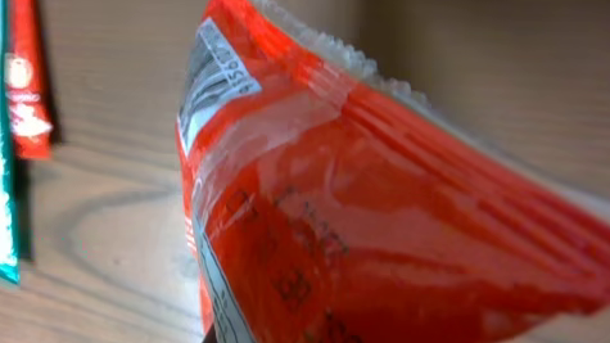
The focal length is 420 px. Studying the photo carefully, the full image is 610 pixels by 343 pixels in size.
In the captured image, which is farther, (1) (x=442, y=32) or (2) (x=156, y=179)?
(2) (x=156, y=179)

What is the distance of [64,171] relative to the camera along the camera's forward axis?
0.238 meters

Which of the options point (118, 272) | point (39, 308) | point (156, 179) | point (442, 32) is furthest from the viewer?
point (39, 308)

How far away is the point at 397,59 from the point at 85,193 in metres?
0.190

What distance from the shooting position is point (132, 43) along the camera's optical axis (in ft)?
0.692

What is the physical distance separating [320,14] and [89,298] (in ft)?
0.729

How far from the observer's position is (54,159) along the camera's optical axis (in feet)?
0.779

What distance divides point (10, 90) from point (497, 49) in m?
0.248

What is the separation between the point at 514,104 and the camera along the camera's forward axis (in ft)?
0.605

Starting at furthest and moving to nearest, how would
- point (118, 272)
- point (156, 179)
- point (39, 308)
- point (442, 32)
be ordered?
point (39, 308) → point (118, 272) → point (156, 179) → point (442, 32)

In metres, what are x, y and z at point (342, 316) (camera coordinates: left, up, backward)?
(-0.005, -0.021, -0.061)

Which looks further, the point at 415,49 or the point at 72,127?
the point at 72,127

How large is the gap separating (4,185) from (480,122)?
260mm

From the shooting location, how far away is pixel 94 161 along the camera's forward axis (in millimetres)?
232

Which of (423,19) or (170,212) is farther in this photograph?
(170,212)

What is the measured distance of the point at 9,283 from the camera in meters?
0.269

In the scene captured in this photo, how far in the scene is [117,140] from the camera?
0.226 m

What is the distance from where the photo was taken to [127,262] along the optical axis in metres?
0.244

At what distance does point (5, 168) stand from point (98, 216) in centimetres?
6.0

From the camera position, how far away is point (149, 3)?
0.671ft

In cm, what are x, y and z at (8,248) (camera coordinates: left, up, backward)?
(18.5, -4.8, -24.1)

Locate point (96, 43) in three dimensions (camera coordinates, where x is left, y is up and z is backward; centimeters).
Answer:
(11.3, 7.0, -21.5)

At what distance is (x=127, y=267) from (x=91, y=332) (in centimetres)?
6.1
